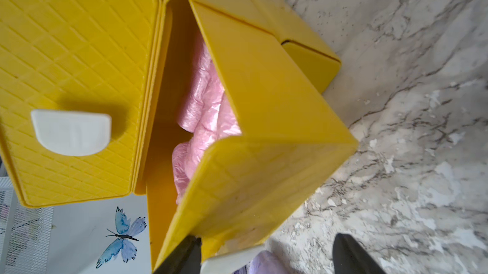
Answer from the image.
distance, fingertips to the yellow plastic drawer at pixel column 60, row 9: 13.2 cm
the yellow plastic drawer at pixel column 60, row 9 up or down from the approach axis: up
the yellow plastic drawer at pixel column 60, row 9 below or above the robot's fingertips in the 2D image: above
